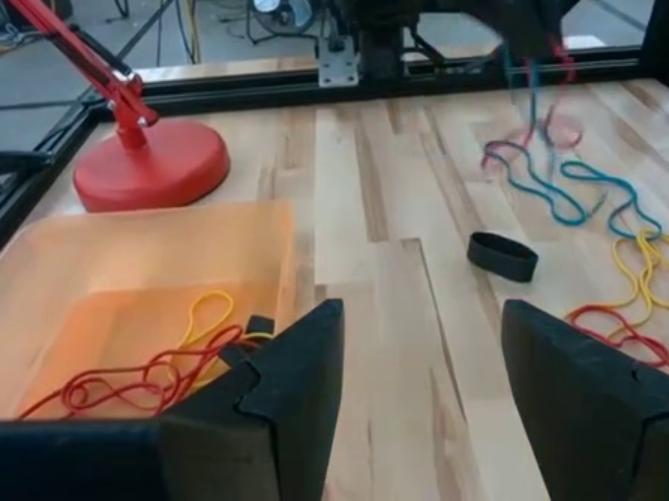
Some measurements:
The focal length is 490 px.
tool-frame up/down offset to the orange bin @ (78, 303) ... down: 11.5 cm
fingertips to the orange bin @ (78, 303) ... 34.4 cm
